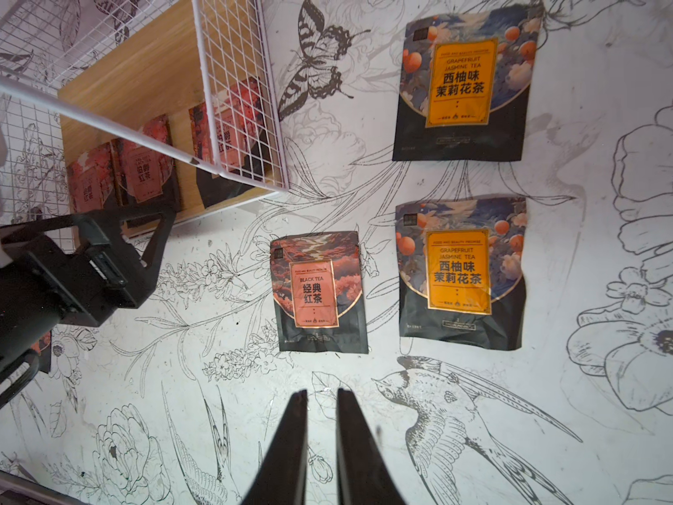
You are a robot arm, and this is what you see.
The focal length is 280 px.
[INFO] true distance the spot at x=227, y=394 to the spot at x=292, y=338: 9.4 cm.
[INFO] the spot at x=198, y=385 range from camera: 28.2 cm.
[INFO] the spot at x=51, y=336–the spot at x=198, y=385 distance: 26.8 cm.
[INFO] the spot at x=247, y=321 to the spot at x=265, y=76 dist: 20.0 cm.
